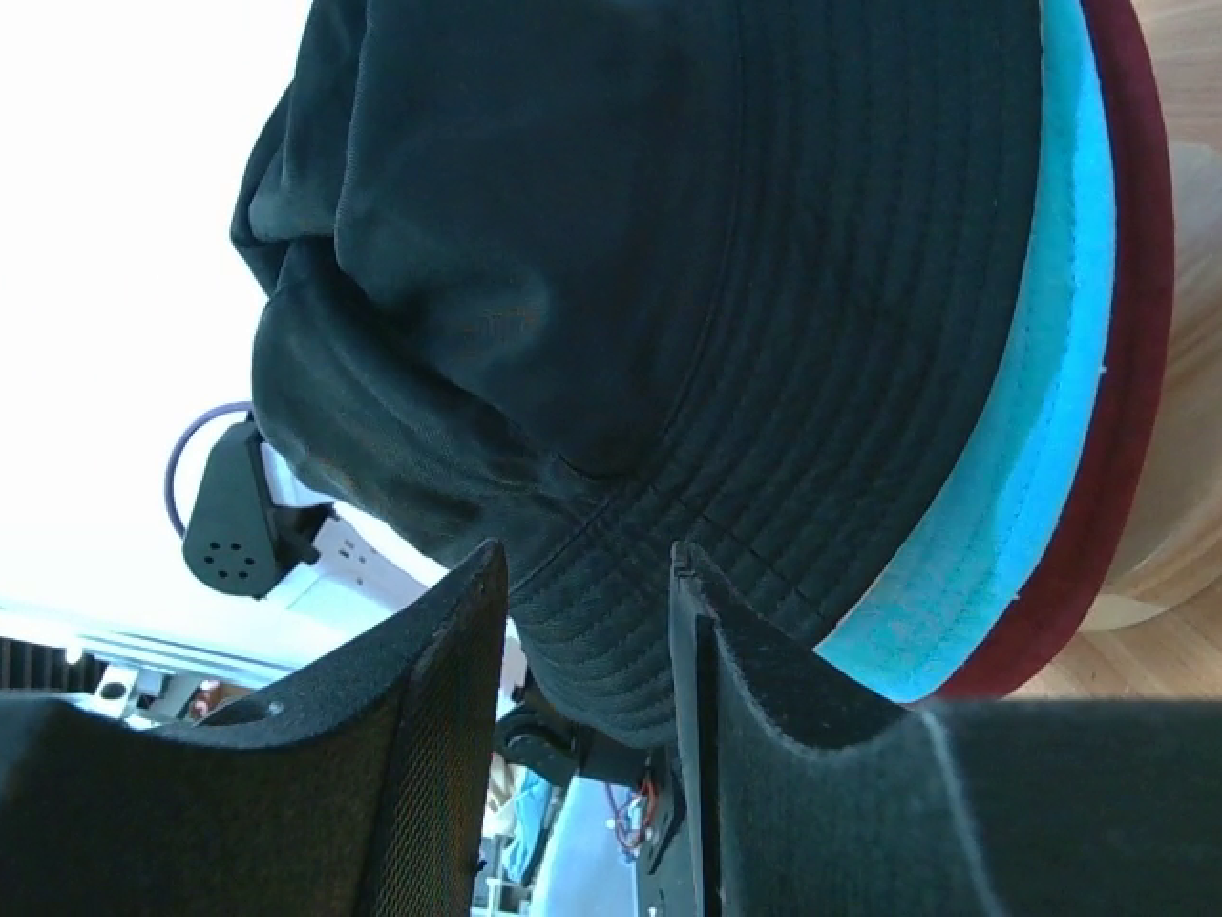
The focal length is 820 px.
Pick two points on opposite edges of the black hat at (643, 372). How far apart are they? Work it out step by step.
True size ≈ 16.2 cm
Endpoints: (254, 372), (995, 372)
Size in the image = 995 − 254 = 741 px
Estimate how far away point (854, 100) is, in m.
0.156
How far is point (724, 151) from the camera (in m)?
0.158
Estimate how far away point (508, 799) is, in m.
1.331
